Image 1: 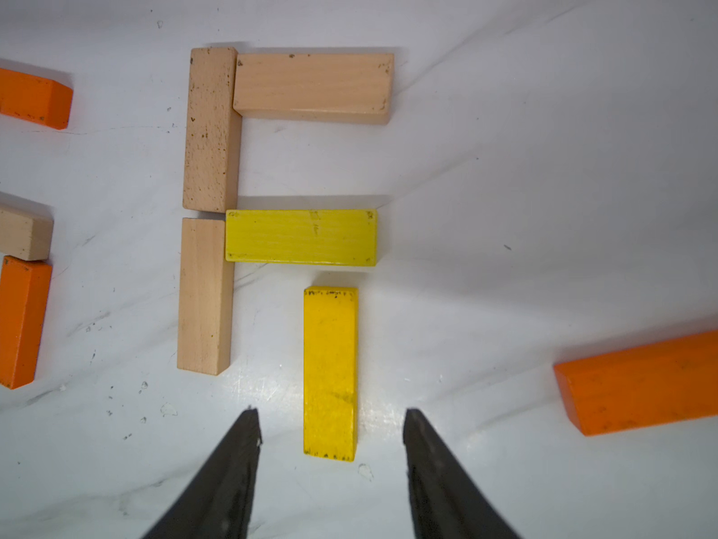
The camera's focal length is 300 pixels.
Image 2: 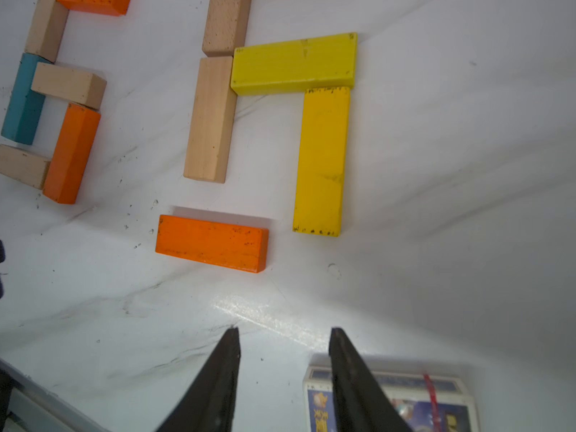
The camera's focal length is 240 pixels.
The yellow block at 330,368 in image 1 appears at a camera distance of 170 millimeters.
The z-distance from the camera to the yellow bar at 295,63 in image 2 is 164 millimeters.
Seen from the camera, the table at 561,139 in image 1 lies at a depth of 163 millimeters.
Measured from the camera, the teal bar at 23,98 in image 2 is 244 millimeters away.
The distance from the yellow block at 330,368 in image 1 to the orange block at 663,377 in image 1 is 154 millimeters.
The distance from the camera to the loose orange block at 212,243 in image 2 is 176 millimeters.
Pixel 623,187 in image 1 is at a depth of 162 millimeters.
